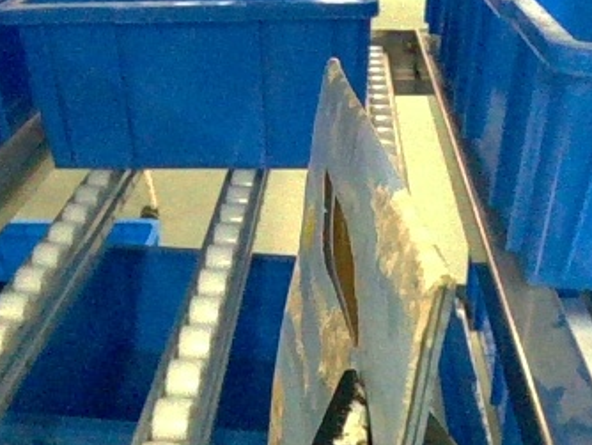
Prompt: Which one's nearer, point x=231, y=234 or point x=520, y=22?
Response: Point x=520, y=22

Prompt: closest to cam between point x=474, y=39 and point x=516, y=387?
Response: Point x=516, y=387

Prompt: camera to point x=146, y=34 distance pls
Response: Roughly 25.9 inches

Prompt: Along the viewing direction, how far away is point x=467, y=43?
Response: Roughly 27.5 inches

